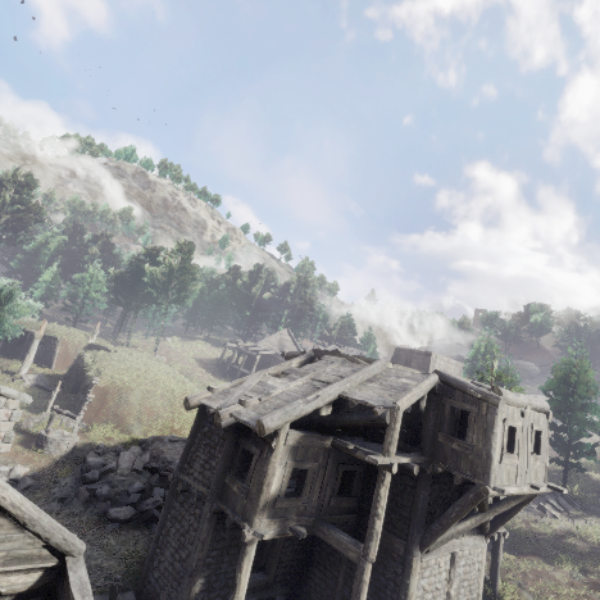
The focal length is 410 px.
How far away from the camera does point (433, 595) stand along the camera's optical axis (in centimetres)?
1429

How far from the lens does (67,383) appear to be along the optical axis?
34.6 m

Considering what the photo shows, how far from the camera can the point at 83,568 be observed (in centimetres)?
1060

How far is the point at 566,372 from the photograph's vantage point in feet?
99.5

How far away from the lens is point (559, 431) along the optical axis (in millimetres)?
29669

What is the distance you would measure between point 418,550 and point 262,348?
39.2 metres

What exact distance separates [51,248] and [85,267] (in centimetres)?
479

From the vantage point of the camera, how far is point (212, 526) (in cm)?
1439

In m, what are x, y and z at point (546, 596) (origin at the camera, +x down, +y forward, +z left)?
(13.11, 17.77, -10.97)

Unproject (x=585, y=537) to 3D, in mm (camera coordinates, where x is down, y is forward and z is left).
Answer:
(14056, 23414, -16920)

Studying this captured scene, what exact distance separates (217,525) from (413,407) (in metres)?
8.91

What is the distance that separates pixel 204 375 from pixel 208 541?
115 feet

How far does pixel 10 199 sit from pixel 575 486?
2638 inches

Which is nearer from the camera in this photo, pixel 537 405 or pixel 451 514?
pixel 451 514

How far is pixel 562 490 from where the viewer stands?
14.6m

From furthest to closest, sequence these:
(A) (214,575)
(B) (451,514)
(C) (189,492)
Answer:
1. (C) (189,492)
2. (A) (214,575)
3. (B) (451,514)

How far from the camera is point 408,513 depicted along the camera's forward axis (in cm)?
1417

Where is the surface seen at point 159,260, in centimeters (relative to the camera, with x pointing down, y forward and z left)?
(-459, 4949, 1614)

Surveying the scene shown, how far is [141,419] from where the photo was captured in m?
28.5

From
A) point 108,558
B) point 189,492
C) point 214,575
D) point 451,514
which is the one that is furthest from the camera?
point 108,558

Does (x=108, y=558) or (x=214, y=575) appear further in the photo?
(x=108, y=558)

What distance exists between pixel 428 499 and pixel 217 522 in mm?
7260

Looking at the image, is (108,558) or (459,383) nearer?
(459,383)
